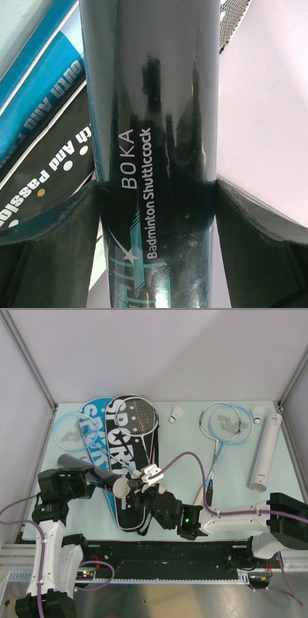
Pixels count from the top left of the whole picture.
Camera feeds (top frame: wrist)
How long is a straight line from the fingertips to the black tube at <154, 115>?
The black tube at <154, 115> is 55mm away.
